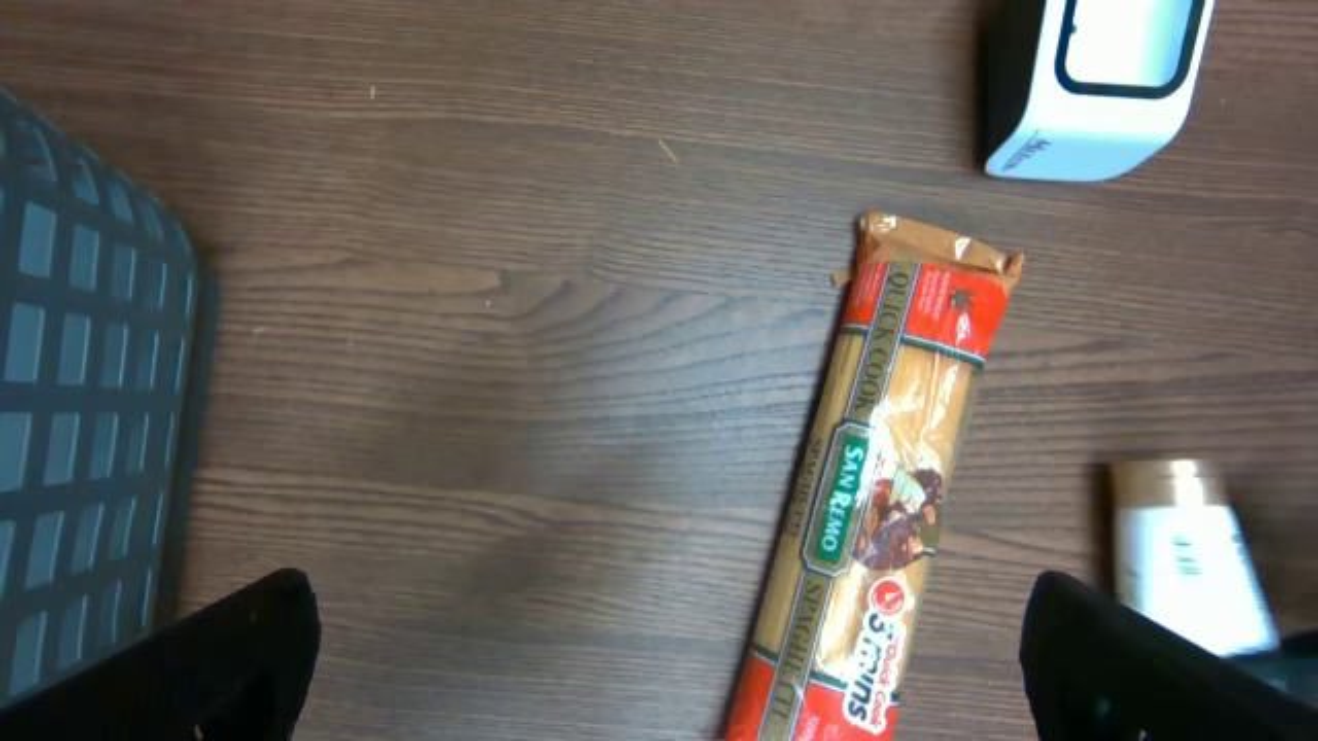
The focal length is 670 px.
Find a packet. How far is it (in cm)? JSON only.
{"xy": [935, 278], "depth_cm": 35.9}
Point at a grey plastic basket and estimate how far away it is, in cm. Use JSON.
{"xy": [103, 278], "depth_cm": 27.2}
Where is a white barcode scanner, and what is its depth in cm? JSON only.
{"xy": [1092, 60], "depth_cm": 34.5}
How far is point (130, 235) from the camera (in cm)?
28.7
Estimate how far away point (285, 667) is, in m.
0.086
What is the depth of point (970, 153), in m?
0.410
